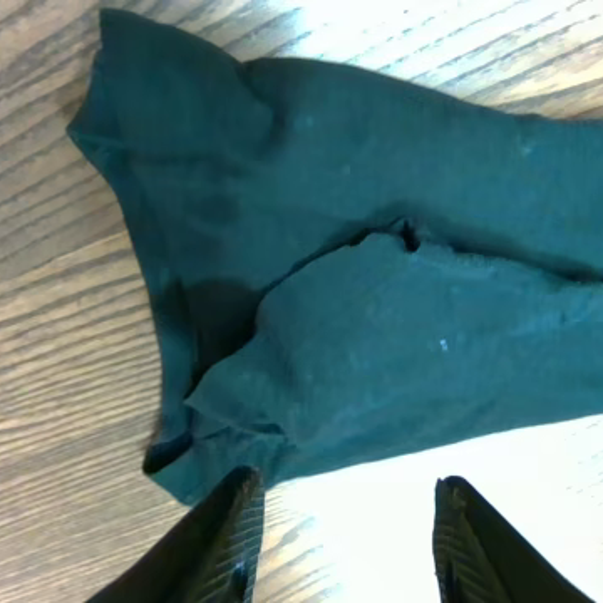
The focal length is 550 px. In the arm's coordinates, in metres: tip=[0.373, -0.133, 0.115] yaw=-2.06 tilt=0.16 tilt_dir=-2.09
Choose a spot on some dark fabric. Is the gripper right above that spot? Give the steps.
Dark fabric: pixel (448, 270)
Going straight down, the gripper lands at: (299, 249)
Error right in the picture ≈ 0.056 m
Error up in the picture ≈ -0.009 m
Picture right, in the arm's axes = (cos(yaw), sin(yaw)) = (cos(-2.06), sin(-2.06)) = (-0.470, -0.883)
Picture up, in the arm's axes = (-sin(yaw), cos(yaw)) = (0.883, -0.470)
Move = error right · picture right + error up · picture up = 0.056 · (-0.470, -0.883) + (-0.009) · (0.883, -0.470) = (-0.034, -0.045) m
Target = tip + move = (0.373, -0.133) + (-0.034, -0.045) = (0.339, -0.178) m
Length of the move = √((-0.034)² + (-0.045)²) = 0.056 m
Lined up (within 0.02 m)? 0.056 ≥ 0.02, so no
